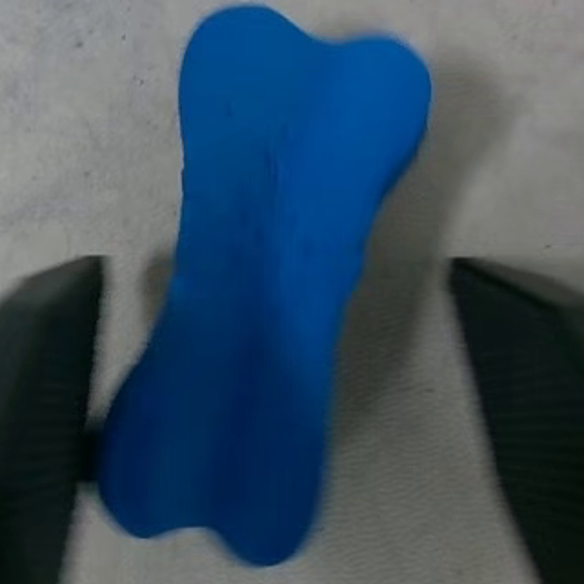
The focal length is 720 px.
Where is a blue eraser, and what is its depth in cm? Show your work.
Position in the image: (301, 122)
Endpoints: (200, 527), (317, 39)
Span in the image = √((317 − 200)² + (527 − 39)²) = 502 px
Real span ≈ 6.5 cm
Depth = focal length × real span / span in the image = 720 × 6.5 / 502 = 9.3 cm
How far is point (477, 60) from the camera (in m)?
0.112
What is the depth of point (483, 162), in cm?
10.8
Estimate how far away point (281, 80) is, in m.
0.096
